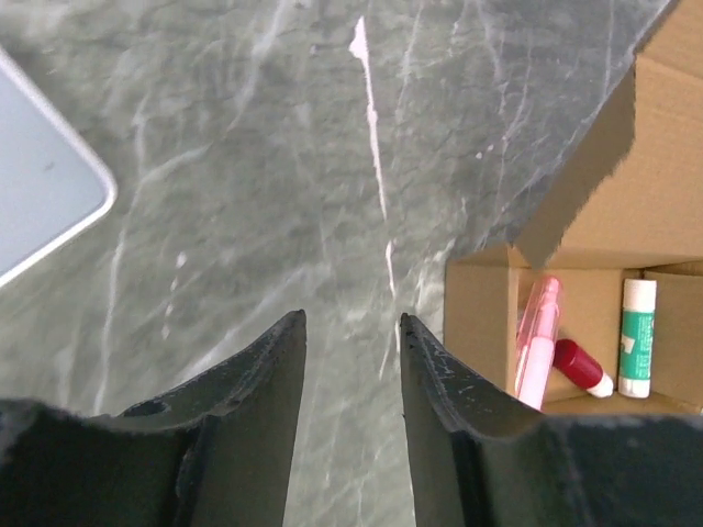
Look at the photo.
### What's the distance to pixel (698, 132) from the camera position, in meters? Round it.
About 0.20m.

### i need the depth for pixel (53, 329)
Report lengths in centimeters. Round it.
It's roughly 18cm from the lens.

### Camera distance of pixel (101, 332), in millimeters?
186mm from the camera.

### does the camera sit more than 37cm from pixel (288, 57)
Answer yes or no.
No

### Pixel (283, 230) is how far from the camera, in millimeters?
Estimated at 220mm.

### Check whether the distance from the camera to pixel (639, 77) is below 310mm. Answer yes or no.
Yes

